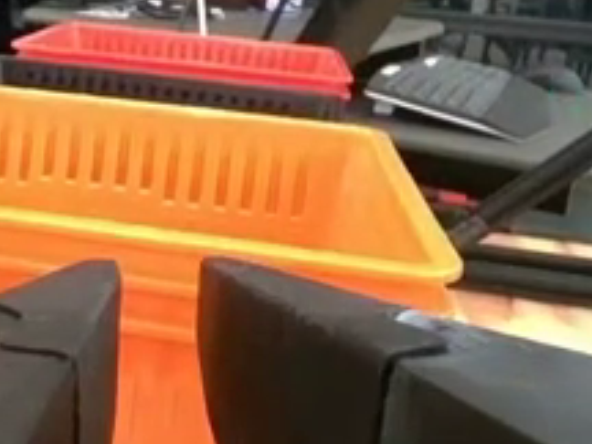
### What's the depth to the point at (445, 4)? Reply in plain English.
That's 273.0 cm.

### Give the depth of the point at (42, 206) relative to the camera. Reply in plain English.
25.7 cm from the camera.

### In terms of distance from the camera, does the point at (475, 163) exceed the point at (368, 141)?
yes

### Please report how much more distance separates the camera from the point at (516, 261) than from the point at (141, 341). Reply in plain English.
The point at (516, 261) is farther by 78.8 cm.

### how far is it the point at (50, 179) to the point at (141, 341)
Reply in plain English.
Somewhere around 11.6 cm.

